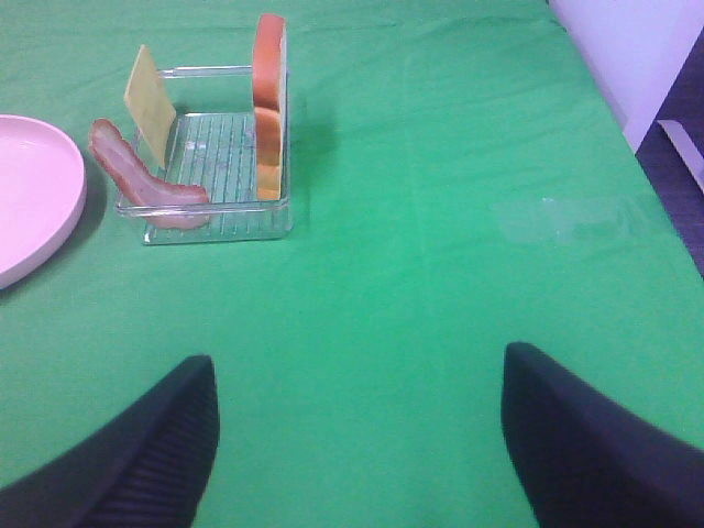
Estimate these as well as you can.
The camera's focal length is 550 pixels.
The camera depth at the spot at pixel x=173, y=233 is 45.9 cm.
The camera depth at the spot at pixel x=692, y=476 is 6.7 cm.
Taking depth into account, the spot at pixel x=486, y=399 and the spot at pixel x=329, y=479 are 11.6 cm apart.
The z-distance from the camera to the spot at pixel x=486, y=399 is 37.0 cm.
